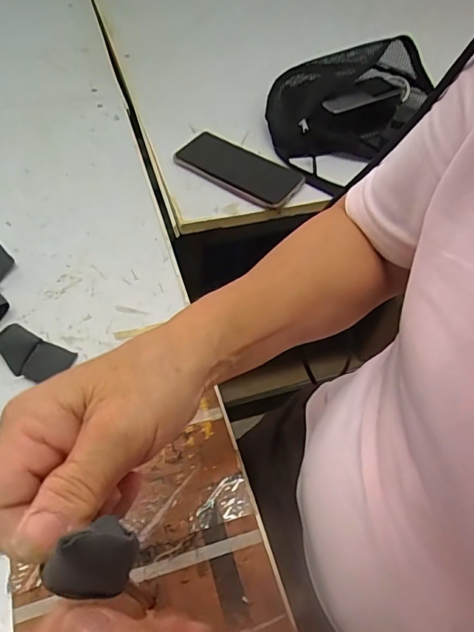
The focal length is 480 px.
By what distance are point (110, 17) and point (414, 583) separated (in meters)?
1.036

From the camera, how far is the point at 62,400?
0.180m

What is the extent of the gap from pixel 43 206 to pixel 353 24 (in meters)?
1.131

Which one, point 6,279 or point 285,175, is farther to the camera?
point 285,175

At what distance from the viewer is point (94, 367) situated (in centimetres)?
19.2

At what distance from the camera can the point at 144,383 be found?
0.624 ft

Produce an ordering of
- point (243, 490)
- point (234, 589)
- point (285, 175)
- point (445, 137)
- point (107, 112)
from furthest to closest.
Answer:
point (107, 112), point (285, 175), point (243, 490), point (234, 589), point (445, 137)

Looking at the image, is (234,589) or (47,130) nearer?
(234,589)

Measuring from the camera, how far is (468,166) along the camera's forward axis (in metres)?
0.233

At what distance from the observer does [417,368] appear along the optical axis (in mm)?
273

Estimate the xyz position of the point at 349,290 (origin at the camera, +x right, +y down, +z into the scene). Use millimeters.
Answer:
(75, -17, 317)

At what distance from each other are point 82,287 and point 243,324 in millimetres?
310

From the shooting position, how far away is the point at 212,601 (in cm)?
33.5

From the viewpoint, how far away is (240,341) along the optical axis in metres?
0.249

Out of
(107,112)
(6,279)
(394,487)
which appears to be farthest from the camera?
(107,112)

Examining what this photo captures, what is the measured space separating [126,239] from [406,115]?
431 millimetres

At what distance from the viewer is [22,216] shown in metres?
0.555

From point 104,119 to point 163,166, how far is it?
155 millimetres

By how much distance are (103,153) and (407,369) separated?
52.7 cm

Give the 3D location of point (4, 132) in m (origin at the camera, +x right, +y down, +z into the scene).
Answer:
(-0.317, -0.250, 0.651)

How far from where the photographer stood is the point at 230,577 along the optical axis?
345mm

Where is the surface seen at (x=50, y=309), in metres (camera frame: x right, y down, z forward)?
(-0.191, -0.007, 0.488)

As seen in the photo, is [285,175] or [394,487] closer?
[394,487]
